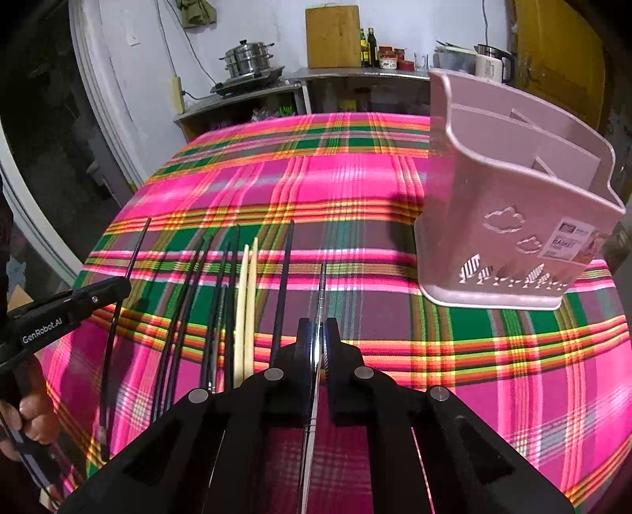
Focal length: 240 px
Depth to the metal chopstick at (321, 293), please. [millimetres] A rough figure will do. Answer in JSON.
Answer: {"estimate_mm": 173}
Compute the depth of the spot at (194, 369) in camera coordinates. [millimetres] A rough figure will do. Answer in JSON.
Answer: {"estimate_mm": 152}
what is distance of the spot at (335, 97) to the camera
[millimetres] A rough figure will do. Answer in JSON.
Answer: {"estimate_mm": 1176}
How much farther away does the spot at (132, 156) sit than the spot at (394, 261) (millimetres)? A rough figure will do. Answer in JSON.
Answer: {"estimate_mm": 701}
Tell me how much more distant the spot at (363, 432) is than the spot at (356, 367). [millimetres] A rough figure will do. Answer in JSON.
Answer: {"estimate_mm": 31}
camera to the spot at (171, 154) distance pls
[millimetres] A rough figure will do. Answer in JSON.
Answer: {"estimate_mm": 1094}
